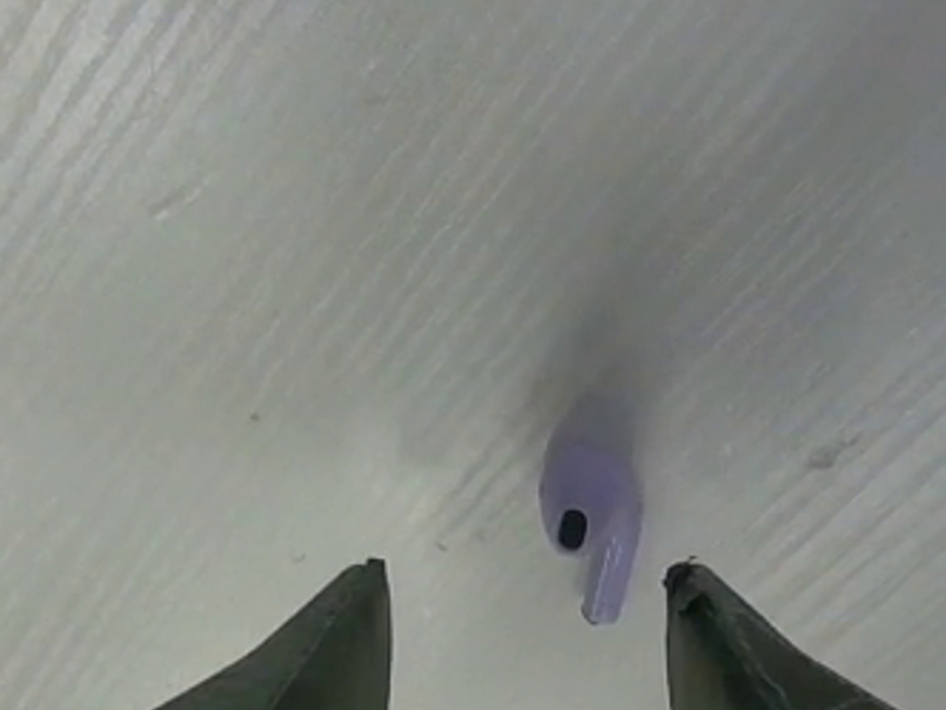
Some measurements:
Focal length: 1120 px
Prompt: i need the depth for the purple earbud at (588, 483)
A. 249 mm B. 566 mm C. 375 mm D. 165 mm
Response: D.

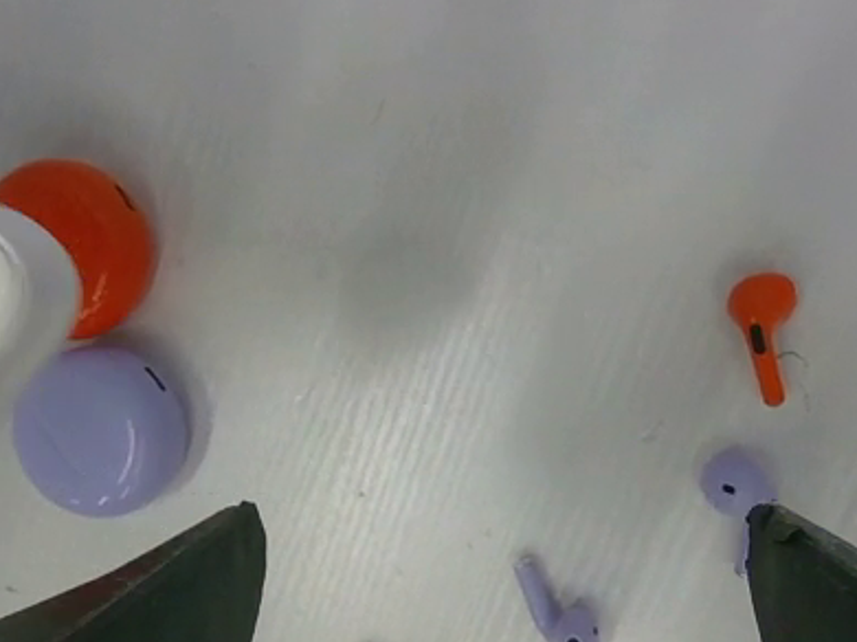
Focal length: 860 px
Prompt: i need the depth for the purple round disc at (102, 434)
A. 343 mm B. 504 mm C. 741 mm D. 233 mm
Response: D.

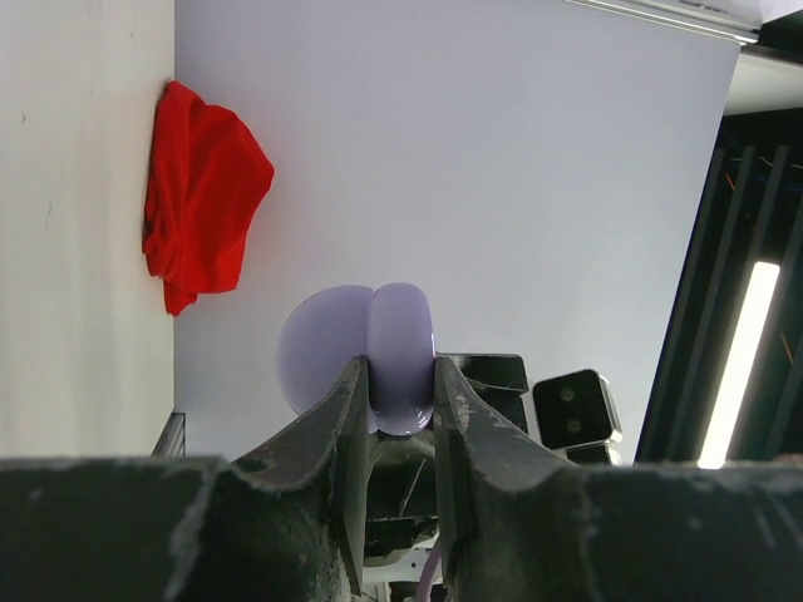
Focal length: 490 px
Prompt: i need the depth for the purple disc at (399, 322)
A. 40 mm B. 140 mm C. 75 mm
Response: B.

